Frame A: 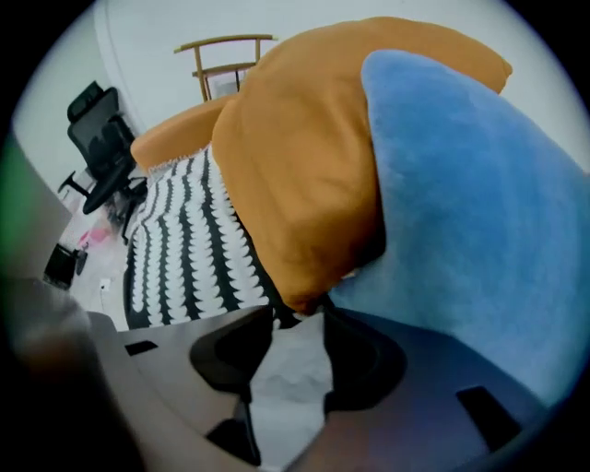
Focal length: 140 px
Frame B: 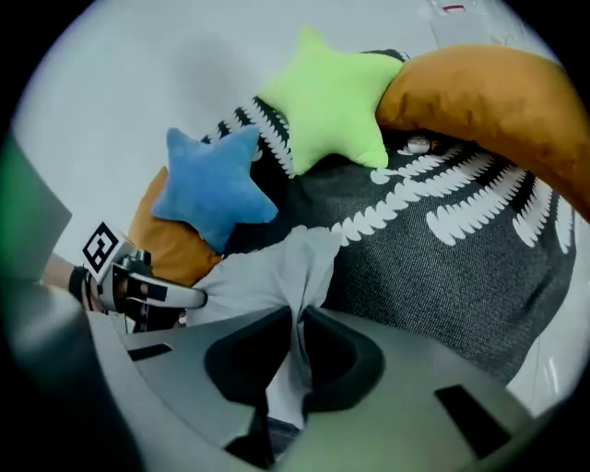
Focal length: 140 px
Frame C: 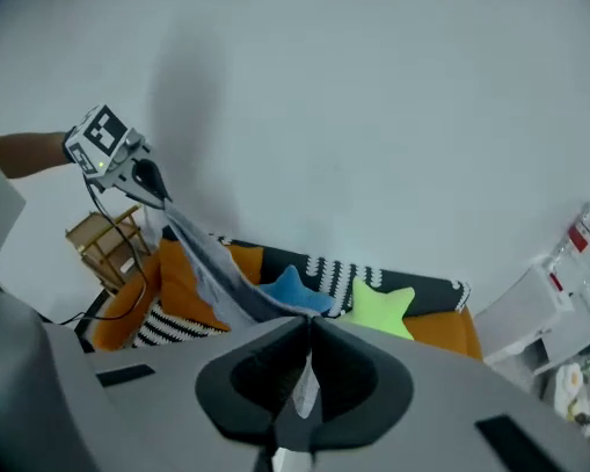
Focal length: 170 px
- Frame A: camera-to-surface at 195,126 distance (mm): 356
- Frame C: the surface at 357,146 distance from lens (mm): 443
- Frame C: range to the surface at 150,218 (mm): 899
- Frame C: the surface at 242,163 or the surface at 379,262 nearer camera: surface at 242,163
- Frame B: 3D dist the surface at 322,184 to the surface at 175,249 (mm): 438
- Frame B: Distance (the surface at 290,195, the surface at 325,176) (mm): 98
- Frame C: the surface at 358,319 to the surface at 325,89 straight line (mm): 782
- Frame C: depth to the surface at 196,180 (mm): 643
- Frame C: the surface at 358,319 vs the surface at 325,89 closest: surface at 325,89
